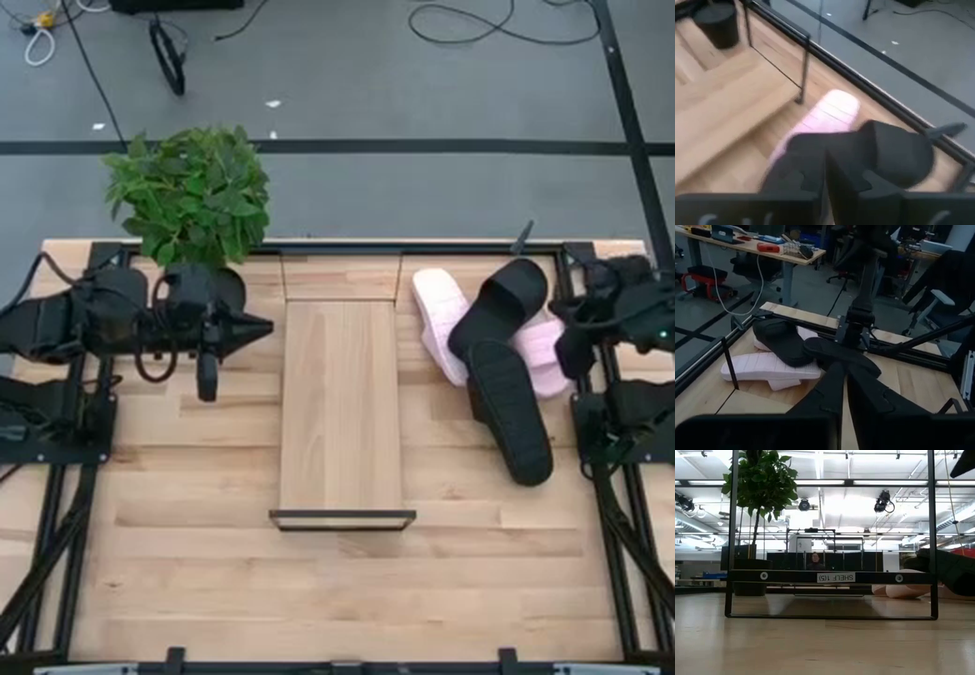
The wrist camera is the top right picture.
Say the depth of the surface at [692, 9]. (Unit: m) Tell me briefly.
Somewhere near 0.502 m.

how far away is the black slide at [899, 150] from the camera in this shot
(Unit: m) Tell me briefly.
Roughly 0.326 m from the viewpoint.

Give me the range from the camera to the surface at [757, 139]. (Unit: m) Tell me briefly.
The depth is 0.428 m.

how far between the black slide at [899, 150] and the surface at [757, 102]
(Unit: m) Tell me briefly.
Somewhere around 0.290 m.

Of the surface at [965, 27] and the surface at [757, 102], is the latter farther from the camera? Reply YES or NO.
NO.

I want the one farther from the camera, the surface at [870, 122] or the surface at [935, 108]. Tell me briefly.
Looks like the surface at [935, 108].

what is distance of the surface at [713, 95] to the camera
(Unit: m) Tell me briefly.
It's 0.425 m away.

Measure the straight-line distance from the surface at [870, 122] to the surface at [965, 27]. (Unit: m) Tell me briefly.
2.329 m or so.

